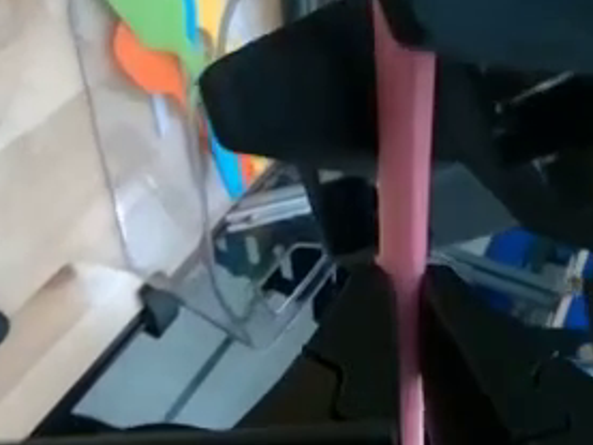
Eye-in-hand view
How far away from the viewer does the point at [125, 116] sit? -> 42 cm
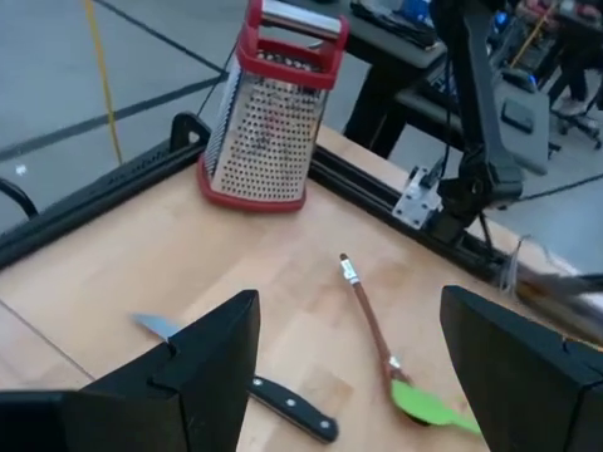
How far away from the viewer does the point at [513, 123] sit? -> 95 cm
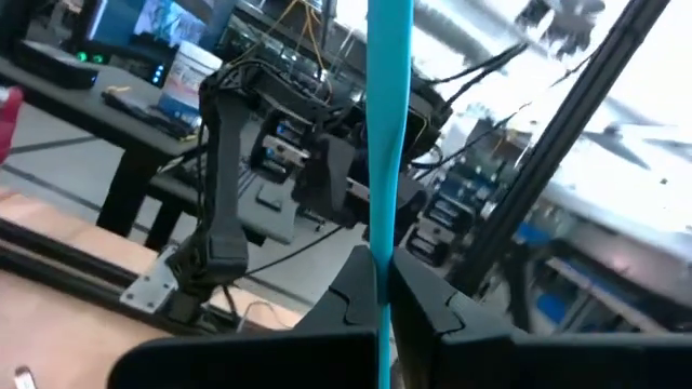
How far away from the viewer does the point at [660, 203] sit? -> 355 cm
